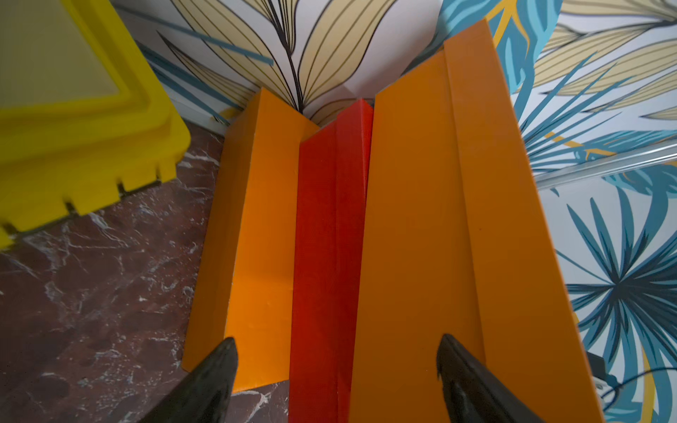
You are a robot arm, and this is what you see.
<question>Tell me the horizontal and vertical moves to align the end effector with the yellow plastic toolbox at pixel (x=95, y=135). Report lengths in millimeters.</question>
<answer>144 millimeters left / 62 millimeters up</answer>
<question>Guess how far the yellow plastic toolbox at pixel (x=95, y=135) is from the lens. Report lengths in millimeters.</question>
<answer>140 millimeters</answer>
